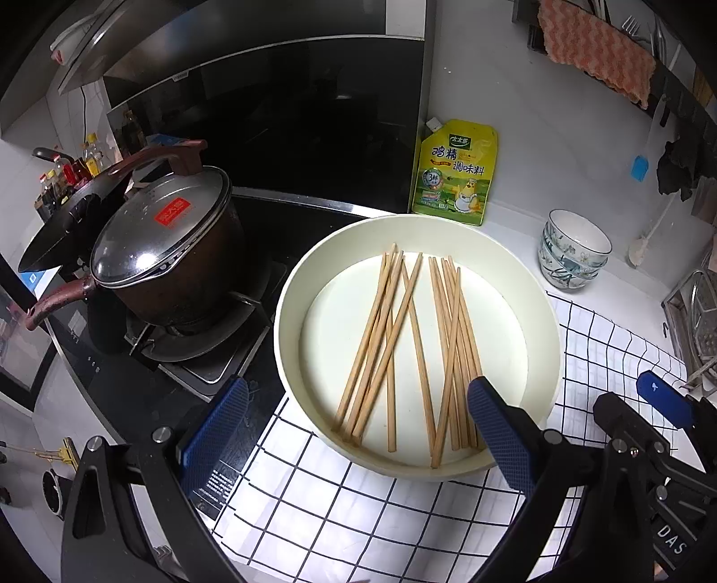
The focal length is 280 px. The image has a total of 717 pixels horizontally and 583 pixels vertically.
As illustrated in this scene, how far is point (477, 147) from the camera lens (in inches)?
14.25

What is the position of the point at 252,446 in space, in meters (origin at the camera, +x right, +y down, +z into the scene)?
(-0.111, 0.153, 0.244)

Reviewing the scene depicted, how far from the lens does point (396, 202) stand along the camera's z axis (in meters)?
0.427

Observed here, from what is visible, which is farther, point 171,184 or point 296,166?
point 296,166

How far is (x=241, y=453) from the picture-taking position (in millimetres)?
238

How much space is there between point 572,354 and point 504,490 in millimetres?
214

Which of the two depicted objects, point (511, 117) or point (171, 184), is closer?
point (171, 184)

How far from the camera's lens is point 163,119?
42.1 centimetres

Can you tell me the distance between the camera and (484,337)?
0.295 metres

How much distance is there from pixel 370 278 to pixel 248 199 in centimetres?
33.9

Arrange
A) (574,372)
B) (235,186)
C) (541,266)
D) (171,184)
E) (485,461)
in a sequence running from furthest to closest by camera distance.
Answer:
(235,186)
(541,266)
(574,372)
(171,184)
(485,461)

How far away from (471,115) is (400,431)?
445 millimetres

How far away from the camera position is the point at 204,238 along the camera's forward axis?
0.720 feet

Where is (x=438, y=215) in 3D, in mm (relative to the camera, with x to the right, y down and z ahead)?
(140, -149, 448)

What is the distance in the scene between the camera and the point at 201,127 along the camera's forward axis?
417 millimetres

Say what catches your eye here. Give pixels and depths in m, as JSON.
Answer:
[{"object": "round cream tray", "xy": [296, 286], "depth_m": 0.281}, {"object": "lidded dark pot", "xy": [166, 250], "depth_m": 0.195}, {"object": "yellow seasoning pouch", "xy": [455, 172], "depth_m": 0.399}]

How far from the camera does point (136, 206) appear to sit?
210 millimetres

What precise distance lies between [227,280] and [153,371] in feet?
0.565
